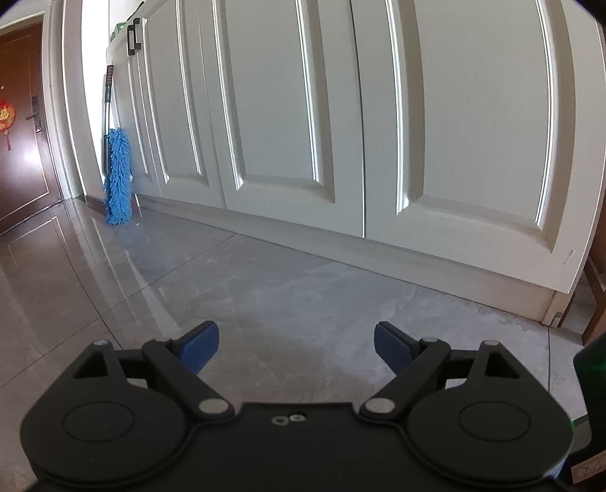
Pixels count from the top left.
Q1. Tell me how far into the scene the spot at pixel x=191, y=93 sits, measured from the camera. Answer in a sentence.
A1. The depth of the spot at pixel x=191, y=93 is 61.0 cm.

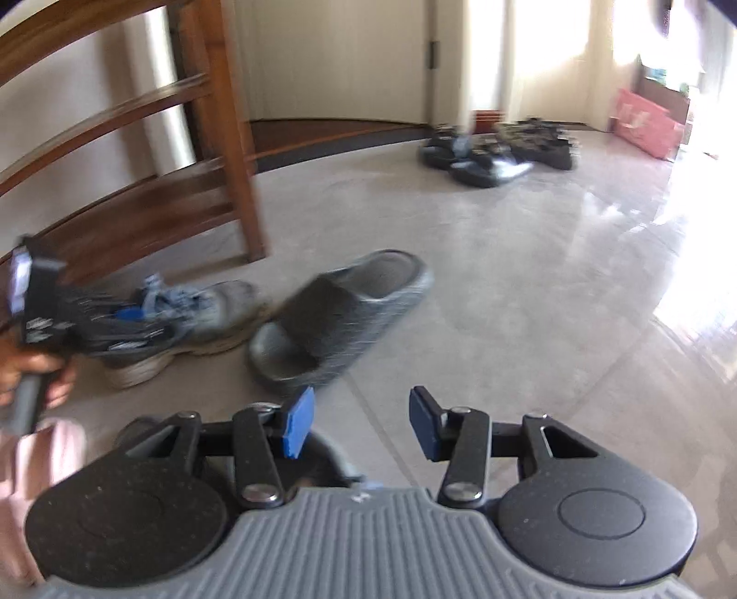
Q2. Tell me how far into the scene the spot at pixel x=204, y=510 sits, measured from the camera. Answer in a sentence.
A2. The depth of the spot at pixel x=204, y=510 is 4.8 cm.

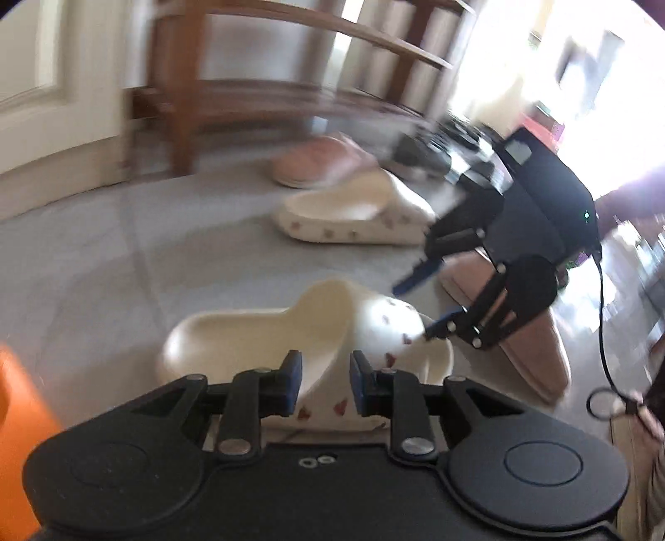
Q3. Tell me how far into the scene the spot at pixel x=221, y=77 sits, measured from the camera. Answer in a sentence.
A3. The depth of the spot at pixel x=221, y=77 is 66.6 cm.

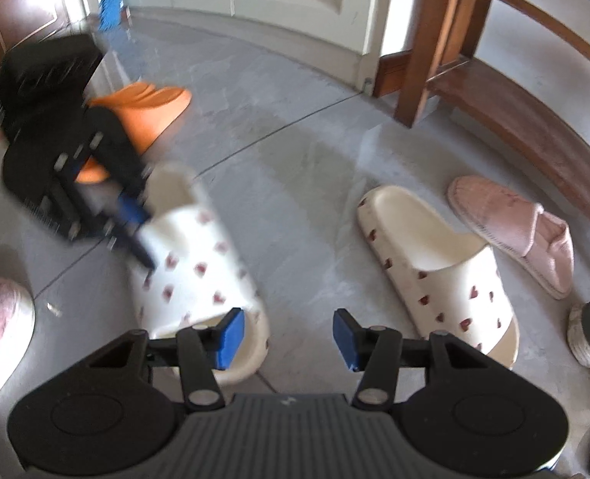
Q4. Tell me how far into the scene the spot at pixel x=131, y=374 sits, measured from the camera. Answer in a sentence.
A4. The depth of the spot at pixel x=131, y=374 is 5.8 cm.

